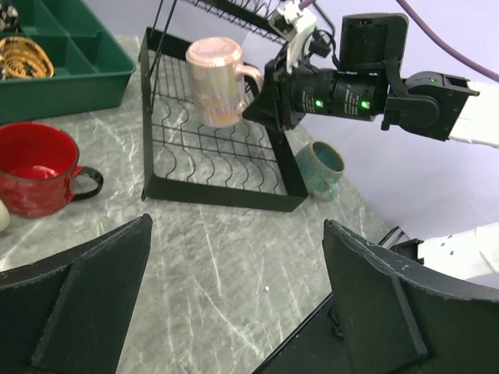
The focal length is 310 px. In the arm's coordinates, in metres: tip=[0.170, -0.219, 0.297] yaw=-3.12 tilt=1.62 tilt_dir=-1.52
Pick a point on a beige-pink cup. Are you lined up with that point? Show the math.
Beige-pink cup: at (217, 70)
Spot straight below the gripper: (116, 357)
Error right in the picture ≈ 0.002 m
Error up in the picture ≈ 0.330 m
Picture right, in the arm's axes = (cos(yaw), sin(yaw)) = (cos(-3.12), sin(-3.12)) = (-1.000, -0.022)
Picture up, in the arm's axes = (-sin(yaw), cos(yaw)) = (0.022, -1.000)
Move = error right × picture right + error up × picture up = 0.002 × (-1.000, -0.022) + 0.330 × (0.022, -1.000) = (0.005, -0.330) m
New position = tip + move = (0.170, -0.219) + (0.005, -0.330) = (0.175, -0.549) m
Length of the move = √(0.005² + (-0.330)²) = 0.330 m
Lined up (within 0.02 m)? 0.330 ≥ 0.02, so no
